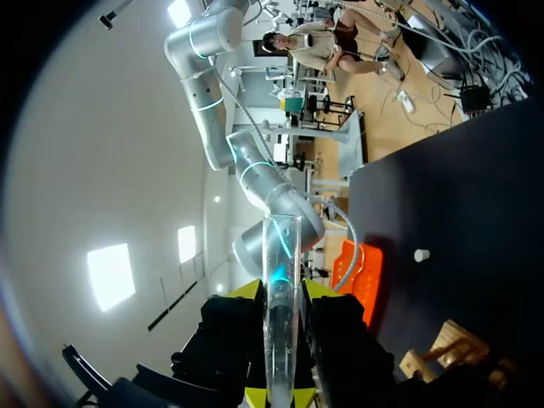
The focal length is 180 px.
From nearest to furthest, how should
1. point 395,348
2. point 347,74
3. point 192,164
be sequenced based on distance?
point 395,348
point 347,74
point 192,164

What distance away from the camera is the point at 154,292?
5.870ft

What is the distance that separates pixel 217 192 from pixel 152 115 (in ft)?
9.248

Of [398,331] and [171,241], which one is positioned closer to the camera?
[398,331]

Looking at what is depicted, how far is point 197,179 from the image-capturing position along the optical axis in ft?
11.149

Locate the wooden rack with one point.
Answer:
(450, 348)

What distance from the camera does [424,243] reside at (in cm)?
25.4

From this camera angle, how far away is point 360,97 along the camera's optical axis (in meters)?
1.826

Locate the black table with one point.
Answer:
(459, 188)

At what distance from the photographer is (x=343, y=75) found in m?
2.244

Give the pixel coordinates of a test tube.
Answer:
(280, 332)

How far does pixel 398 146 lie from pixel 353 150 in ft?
2.742

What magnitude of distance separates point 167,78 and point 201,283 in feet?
12.786

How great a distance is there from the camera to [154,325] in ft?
5.232

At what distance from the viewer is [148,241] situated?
5.979 feet

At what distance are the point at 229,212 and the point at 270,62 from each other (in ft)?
16.395

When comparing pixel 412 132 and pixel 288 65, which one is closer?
pixel 412 132

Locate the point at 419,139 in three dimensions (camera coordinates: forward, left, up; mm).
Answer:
(969, -1031, 546)

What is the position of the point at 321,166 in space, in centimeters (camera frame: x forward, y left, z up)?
(399.1, -93.5, 107.6)

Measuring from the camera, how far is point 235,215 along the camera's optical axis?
17.159 feet
